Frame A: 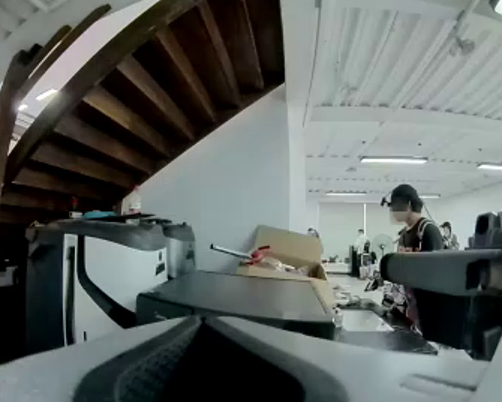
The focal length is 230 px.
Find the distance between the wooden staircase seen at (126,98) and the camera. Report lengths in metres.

1.35m

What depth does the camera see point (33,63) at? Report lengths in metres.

0.99m

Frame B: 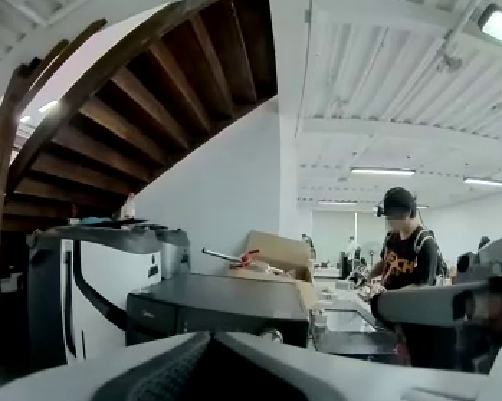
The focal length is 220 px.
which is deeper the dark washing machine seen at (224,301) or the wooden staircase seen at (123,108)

the wooden staircase

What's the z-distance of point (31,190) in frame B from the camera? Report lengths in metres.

1.18m

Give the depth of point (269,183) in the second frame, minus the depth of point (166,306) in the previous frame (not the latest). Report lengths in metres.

1.60m

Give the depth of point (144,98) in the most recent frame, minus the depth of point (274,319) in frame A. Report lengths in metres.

0.81m

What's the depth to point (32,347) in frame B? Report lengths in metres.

0.65m

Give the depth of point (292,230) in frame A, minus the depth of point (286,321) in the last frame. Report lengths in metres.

1.69m

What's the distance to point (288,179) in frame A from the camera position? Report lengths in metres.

2.20m

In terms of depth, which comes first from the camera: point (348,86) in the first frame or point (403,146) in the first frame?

point (348,86) in the first frame

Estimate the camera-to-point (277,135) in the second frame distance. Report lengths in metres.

2.29m

